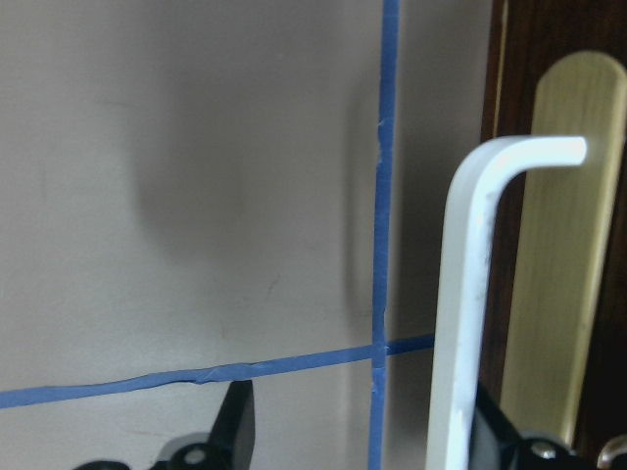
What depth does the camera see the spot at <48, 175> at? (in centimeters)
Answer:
roughly 22.4 centimetres
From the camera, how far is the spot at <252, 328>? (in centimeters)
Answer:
roughly 27.3 centimetres
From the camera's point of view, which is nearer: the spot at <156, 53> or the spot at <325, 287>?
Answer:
the spot at <156, 53>
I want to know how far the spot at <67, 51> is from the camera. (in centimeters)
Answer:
roughly 21.4 centimetres
